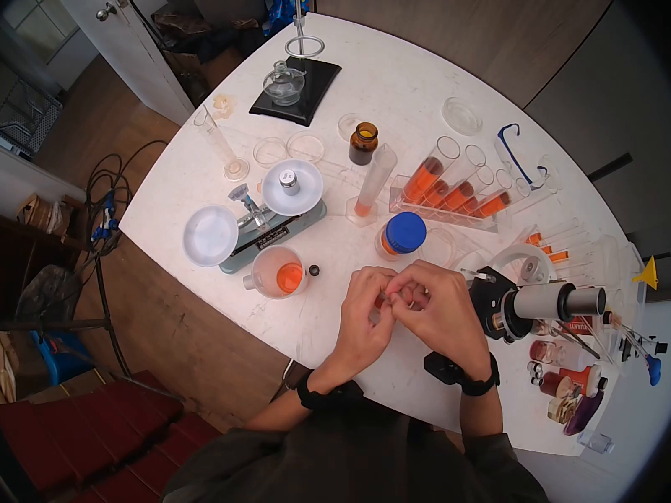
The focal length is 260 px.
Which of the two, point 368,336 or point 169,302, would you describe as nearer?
point 368,336

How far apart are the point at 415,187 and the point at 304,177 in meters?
0.155

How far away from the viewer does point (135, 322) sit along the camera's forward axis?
3.357ft

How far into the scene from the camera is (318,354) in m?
0.377

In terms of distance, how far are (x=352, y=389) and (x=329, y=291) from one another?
0.155m

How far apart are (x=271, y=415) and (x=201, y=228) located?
292 mm

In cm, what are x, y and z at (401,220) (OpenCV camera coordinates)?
(8.3, -3.9, 31.2)

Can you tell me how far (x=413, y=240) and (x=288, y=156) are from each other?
0.261m

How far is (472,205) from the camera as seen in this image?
1.249 ft

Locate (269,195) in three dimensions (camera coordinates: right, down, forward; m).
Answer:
(-0.085, -0.074, 0.320)

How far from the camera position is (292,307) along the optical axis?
1.266ft

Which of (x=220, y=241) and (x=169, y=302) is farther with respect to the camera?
(x=169, y=302)

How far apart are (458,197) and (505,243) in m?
0.180

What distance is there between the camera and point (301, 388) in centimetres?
31.8

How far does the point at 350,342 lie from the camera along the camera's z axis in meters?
0.285

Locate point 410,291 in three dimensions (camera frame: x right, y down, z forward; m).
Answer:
(0.088, 0.046, 0.287)

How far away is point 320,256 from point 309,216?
0.064 metres

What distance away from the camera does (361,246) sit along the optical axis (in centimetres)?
40.7

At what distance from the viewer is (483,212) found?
379 mm

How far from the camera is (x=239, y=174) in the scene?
416mm

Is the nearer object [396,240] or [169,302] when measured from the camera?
[396,240]
